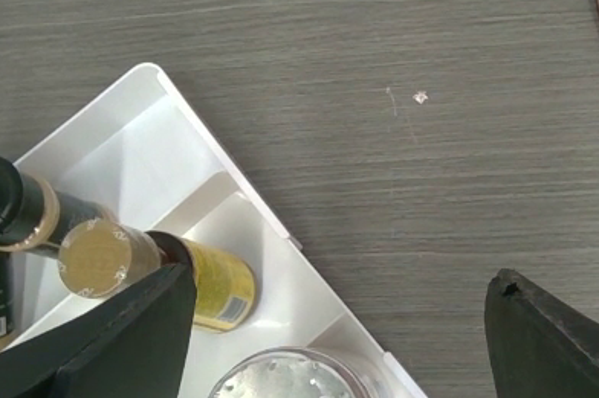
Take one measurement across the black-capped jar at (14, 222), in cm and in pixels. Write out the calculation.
Real size: about 3.6 cm
Opposite edges: (2, 249), (37, 178)
Size in pixels = sqrt((37 - 2)^2 + (249 - 178)^2) = 79 px
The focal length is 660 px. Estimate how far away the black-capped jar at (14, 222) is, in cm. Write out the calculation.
Distance from the camera = focal length * real size / size in pixels = 660 * 3.6 / 79 = 30.1 cm
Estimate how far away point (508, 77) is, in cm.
38.9
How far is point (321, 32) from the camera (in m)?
0.409
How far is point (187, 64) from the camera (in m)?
0.415
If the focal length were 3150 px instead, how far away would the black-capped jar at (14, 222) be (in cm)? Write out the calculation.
Distance from the camera = focal length * real size / size in pixels = 3150 * 3.6 / 79 = 143.5 cm
